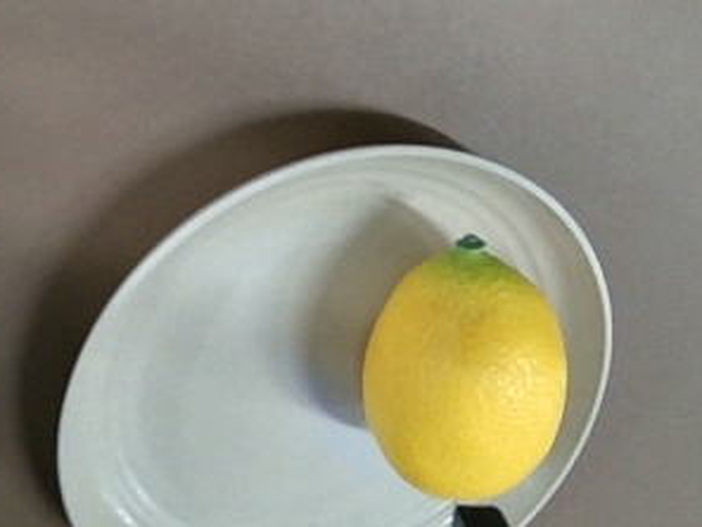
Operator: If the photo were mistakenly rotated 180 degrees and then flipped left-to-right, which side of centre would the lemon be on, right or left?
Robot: Right.
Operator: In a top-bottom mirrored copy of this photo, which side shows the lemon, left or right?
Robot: Right.
